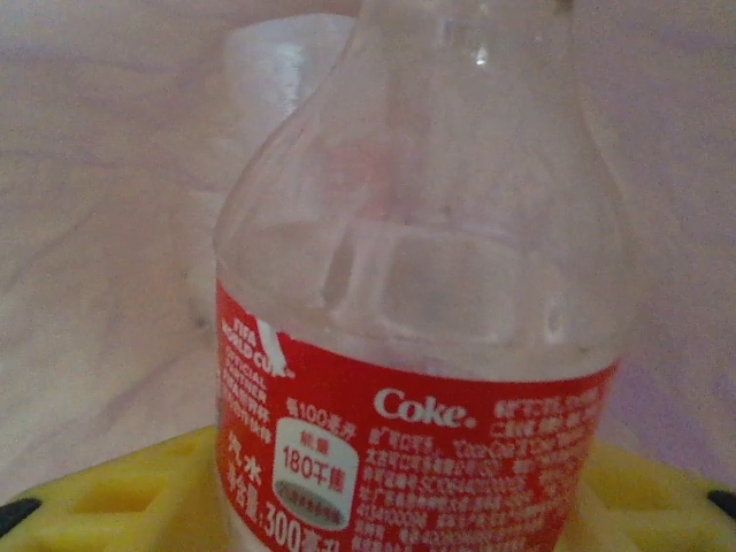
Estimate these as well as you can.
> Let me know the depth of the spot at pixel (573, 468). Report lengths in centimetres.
Looks like 6 centimetres.
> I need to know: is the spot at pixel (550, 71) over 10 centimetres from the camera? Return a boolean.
true
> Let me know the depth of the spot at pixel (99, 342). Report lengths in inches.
8 inches.
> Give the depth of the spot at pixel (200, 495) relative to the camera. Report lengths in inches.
3 inches.
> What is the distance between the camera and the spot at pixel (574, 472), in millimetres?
It's about 63 millimetres away.
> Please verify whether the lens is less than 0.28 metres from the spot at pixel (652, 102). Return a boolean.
true
